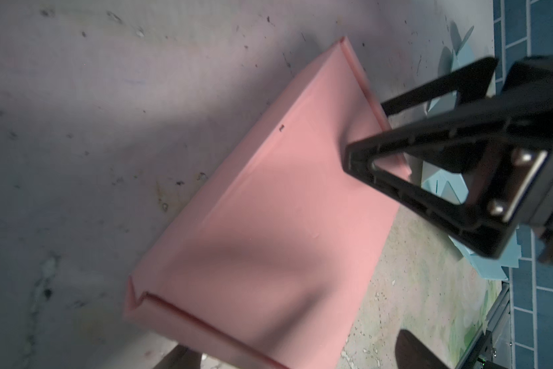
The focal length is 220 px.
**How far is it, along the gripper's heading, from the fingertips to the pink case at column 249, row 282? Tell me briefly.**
8 mm ahead.

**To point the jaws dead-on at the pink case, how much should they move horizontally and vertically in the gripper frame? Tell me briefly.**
Approximately 18 mm to the left and 24 mm up.

